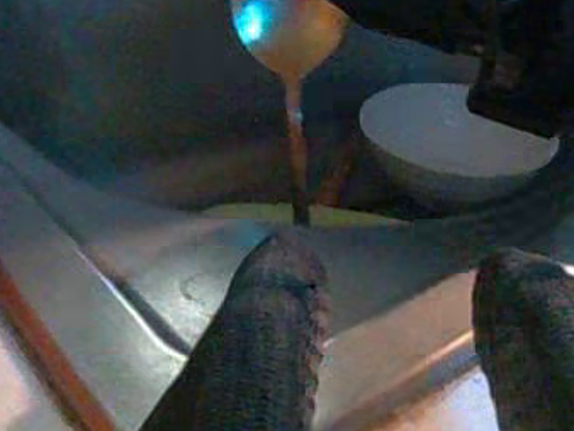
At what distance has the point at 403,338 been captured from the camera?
13.5 cm

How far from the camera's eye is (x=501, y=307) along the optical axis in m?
0.086

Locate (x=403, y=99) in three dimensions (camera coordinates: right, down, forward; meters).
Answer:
(0.103, -0.100, 0.594)

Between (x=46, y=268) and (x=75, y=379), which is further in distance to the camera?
(x=46, y=268)

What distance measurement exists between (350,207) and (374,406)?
16.17 inches

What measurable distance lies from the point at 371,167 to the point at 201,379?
495mm

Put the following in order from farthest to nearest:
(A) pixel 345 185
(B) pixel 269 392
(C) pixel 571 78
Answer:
(A) pixel 345 185, (C) pixel 571 78, (B) pixel 269 392

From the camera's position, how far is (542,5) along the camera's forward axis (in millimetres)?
177

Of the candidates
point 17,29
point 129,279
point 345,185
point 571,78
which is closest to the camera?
point 129,279

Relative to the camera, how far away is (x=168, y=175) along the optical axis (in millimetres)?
521

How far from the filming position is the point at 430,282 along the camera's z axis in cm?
15.2

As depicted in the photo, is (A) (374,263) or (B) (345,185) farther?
(B) (345,185)

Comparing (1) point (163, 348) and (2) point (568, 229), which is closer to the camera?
(1) point (163, 348)

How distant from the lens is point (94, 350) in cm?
13.4

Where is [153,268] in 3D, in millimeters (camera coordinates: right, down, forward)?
(-30, 12, 158)

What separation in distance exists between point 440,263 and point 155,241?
2.69 inches

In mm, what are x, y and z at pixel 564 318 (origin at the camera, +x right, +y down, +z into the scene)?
(31, 11, 73)

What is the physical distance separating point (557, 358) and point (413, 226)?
0.106 metres

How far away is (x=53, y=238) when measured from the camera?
166 mm

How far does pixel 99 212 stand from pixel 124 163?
0.335 meters

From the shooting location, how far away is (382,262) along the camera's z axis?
0.522 feet

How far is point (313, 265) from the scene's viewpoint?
0.100 m
